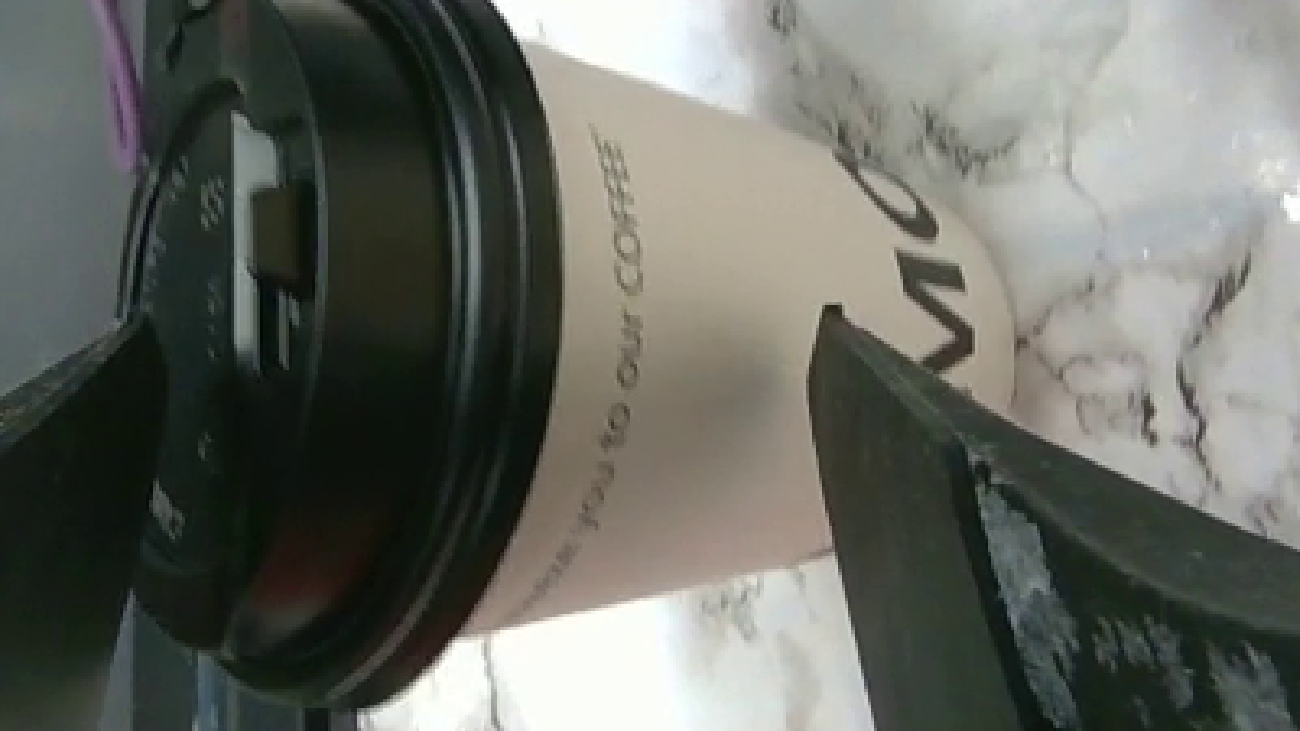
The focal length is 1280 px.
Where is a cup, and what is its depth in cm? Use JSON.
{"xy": [485, 294], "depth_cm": 12.6}
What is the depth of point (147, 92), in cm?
52.2
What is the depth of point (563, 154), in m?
0.139
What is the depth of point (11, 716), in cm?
10.4
